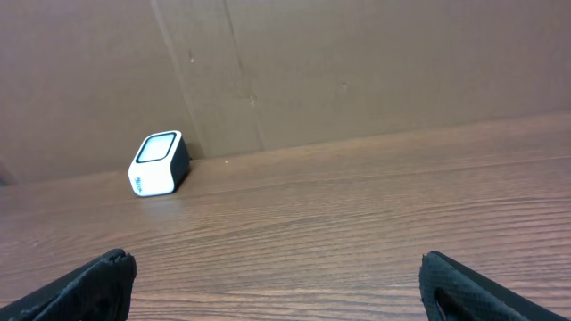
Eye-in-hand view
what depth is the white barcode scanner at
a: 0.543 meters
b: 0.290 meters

a

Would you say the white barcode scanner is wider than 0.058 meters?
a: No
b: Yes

b

